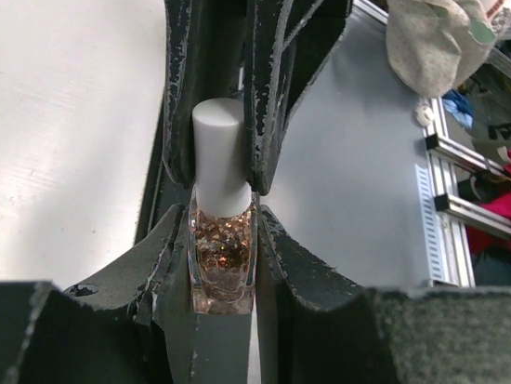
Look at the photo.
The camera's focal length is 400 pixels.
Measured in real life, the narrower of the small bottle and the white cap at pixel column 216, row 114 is the white cap.
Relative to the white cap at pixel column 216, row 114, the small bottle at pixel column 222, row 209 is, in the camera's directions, 0.1 centimeters right, 2.5 centimeters down and 1.2 centimeters forward.
